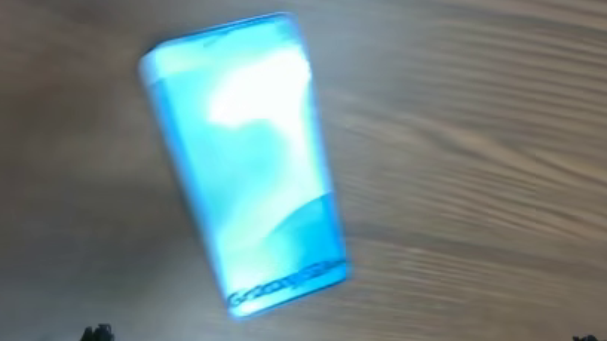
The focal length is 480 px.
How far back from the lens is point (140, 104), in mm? Around 256 mm
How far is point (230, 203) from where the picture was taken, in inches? Around 10.6 in
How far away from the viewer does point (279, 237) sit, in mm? Around 277 mm
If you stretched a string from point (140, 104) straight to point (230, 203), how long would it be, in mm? Around 69 mm
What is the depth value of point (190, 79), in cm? Around 25.4 cm
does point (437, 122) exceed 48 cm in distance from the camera No
